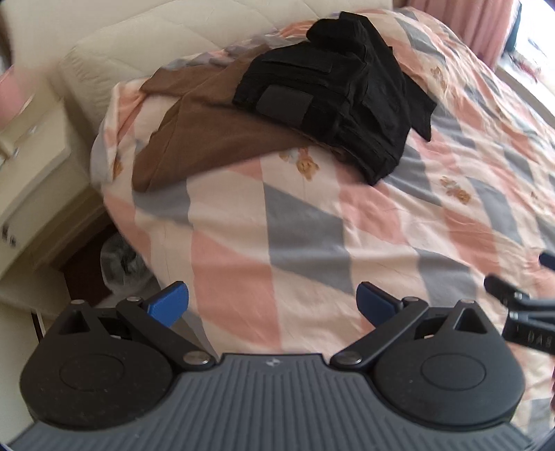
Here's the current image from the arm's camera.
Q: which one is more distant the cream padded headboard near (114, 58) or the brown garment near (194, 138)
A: cream padded headboard
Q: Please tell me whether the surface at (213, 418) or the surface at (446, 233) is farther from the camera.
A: surface at (446, 233)
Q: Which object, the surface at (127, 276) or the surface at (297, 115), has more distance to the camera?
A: surface at (127, 276)
